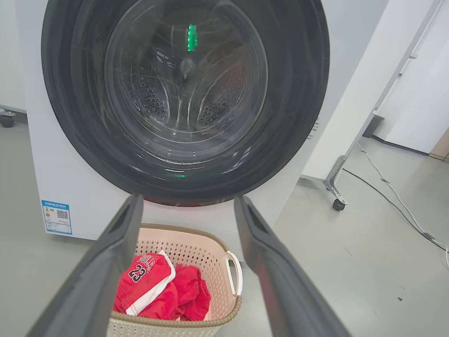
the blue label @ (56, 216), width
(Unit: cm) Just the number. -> 7
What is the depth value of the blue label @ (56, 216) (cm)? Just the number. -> 55
